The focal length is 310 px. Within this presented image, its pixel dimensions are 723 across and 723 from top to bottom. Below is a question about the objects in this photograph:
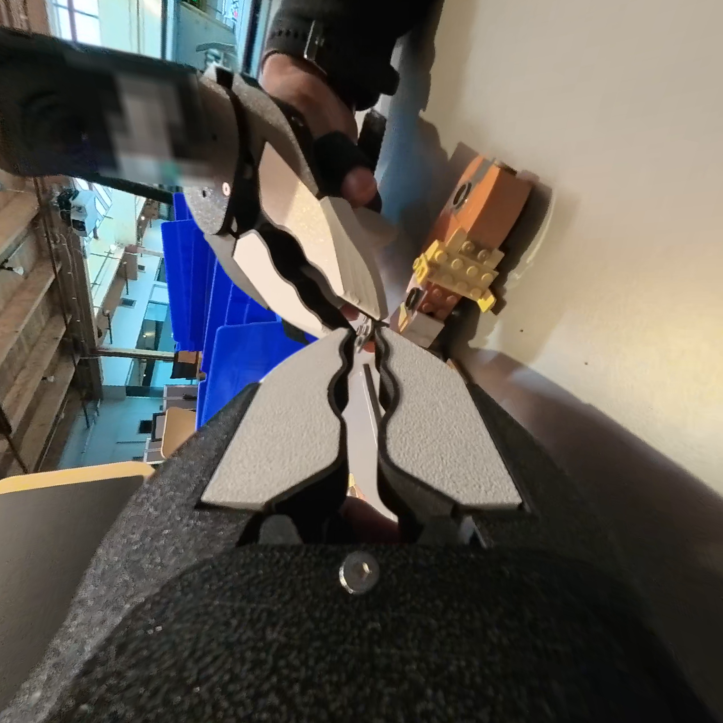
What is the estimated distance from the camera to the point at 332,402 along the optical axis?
8.8 centimetres

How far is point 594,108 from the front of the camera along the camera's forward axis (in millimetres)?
114

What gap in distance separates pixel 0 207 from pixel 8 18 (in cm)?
215.1

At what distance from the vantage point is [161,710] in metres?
0.04

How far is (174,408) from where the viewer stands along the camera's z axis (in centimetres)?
190.6

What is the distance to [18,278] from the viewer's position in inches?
190.74

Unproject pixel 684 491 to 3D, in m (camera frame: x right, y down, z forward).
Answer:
(0.087, 0.035, 0.085)

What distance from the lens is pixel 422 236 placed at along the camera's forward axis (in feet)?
0.65

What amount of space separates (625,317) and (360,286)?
95mm

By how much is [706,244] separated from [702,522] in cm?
7.4

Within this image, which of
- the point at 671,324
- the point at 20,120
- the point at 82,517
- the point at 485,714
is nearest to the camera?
the point at 485,714

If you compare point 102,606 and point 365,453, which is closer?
point 102,606

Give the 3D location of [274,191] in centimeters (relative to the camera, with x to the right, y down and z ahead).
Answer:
(-4.0, -7.9, 14.5)

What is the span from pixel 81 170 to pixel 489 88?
0.20 m

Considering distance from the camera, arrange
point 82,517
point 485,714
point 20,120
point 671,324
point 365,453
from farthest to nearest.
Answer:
1. point 82,517
2. point 365,453
3. point 20,120
4. point 671,324
5. point 485,714

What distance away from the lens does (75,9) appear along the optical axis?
4214mm

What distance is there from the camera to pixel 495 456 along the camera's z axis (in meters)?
0.07

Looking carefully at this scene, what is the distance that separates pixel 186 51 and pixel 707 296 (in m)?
6.47

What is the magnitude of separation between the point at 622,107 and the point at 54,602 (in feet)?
2.22

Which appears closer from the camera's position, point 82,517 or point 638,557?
point 638,557

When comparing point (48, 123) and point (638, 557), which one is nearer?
point (638, 557)

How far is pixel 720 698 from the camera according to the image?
0.248 ft

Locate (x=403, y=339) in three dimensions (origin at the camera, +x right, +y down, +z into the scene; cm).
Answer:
(1.5, -0.8, 11.6)
